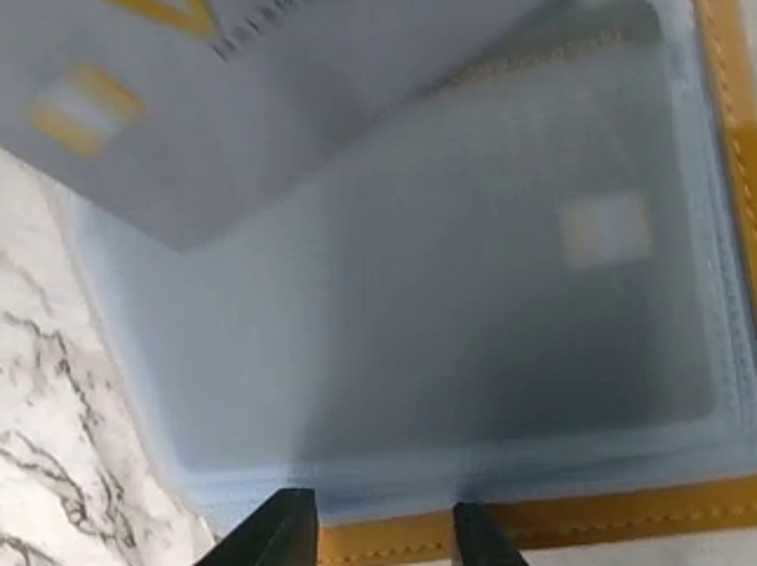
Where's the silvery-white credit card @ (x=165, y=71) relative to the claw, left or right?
Left

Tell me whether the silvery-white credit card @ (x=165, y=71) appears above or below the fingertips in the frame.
Above

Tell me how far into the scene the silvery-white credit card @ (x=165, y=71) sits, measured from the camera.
10.4 cm

